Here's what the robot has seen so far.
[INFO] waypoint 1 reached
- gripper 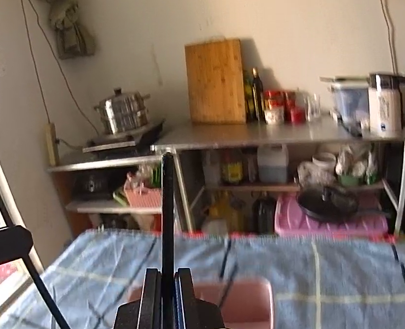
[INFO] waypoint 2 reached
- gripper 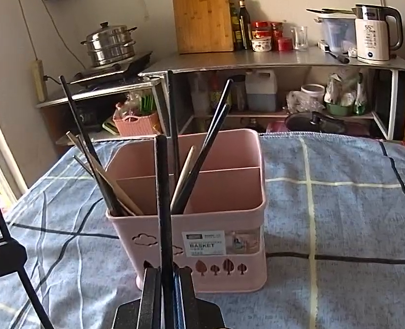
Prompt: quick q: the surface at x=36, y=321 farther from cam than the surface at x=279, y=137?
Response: no

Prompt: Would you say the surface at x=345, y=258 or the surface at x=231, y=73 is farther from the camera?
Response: the surface at x=231, y=73

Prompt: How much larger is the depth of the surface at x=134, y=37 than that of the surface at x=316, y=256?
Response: 133.3 cm

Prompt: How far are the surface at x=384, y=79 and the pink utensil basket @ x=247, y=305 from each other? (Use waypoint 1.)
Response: 106.9 cm

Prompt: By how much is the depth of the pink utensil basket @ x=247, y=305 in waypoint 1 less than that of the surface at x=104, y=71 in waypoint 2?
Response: 108.4 cm

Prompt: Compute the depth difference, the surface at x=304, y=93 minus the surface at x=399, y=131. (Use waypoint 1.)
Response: 48.3 cm

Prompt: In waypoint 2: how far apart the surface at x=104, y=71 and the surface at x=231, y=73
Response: 65.0 cm

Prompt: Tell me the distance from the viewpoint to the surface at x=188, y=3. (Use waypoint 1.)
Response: 150.4 cm

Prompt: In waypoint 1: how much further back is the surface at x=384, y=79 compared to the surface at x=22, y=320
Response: 55.7 cm

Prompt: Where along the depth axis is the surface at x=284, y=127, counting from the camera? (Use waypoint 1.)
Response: 136.9 cm

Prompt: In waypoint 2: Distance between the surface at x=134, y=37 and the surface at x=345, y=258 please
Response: 169.5 cm

